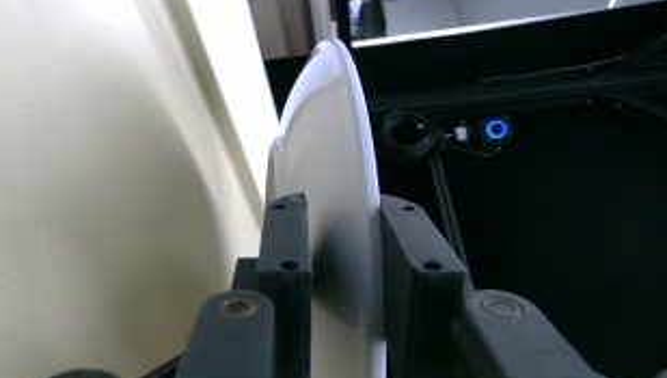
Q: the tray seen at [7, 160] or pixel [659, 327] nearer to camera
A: The tray seen at [7, 160]
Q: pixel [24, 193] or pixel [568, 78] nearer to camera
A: Pixel [24, 193]
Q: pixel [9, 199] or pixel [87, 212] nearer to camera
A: Pixel [9, 199]
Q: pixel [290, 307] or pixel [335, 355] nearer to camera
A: Pixel [290, 307]
